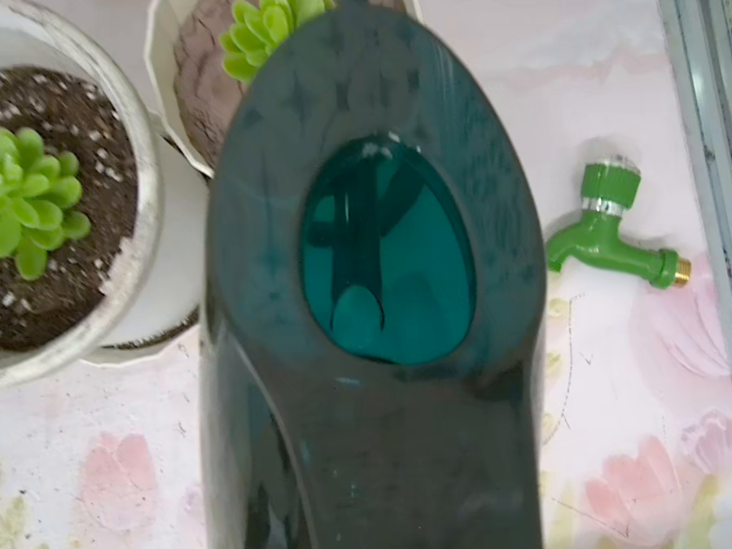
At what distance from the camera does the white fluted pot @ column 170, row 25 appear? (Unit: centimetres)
I'd say 30.6 centimetres.
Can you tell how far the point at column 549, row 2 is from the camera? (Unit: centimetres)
40.9 centimetres from the camera.
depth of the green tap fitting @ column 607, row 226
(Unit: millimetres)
That's 366 millimetres.
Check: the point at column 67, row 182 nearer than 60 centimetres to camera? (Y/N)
Y
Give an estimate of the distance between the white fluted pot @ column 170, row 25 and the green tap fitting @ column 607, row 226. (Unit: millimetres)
Estimated: 283 millimetres.
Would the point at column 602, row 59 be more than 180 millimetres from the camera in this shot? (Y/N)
Y
